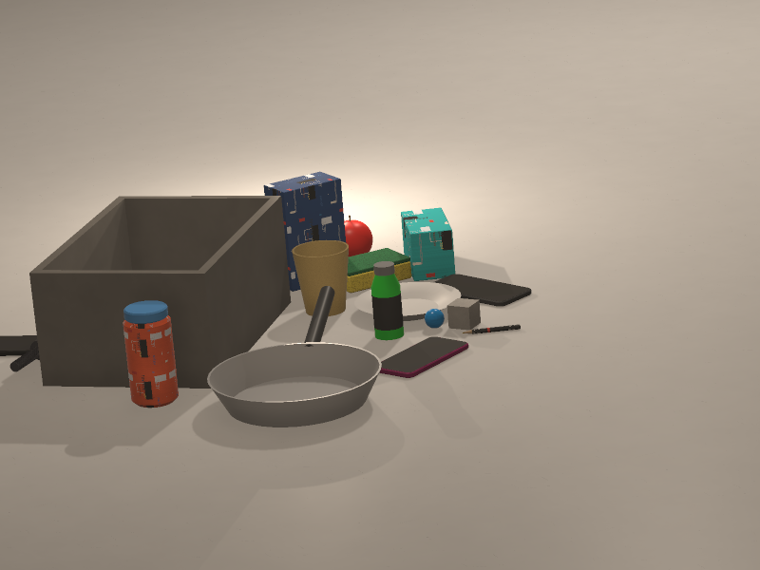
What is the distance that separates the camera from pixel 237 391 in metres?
3.891

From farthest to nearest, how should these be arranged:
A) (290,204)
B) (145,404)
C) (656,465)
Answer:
(290,204)
(145,404)
(656,465)

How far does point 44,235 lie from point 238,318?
805 millimetres

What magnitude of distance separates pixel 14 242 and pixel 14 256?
84 millimetres

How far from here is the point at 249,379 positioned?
391.6 centimetres

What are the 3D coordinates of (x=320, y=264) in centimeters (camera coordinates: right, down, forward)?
(-8.8, -3.0, 416.1)

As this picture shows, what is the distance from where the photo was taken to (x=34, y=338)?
4.180 meters

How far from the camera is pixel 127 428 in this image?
3802 millimetres

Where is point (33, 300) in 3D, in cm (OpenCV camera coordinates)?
(-48.9, 2.2, 395.8)

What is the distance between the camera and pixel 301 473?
3595 millimetres

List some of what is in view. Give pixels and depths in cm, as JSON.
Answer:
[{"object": "box", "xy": [428, 243], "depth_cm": 431.4}, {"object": "jar", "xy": [150, 353], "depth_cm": 384.5}]

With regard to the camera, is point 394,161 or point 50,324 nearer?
point 50,324

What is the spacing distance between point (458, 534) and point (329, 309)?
2.467 ft

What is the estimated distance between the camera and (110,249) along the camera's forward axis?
4222mm

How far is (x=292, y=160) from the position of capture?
16.649 ft

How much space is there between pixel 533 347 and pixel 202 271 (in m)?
0.489

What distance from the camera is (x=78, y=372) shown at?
397.6 centimetres

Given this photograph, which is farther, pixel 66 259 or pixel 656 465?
pixel 66 259
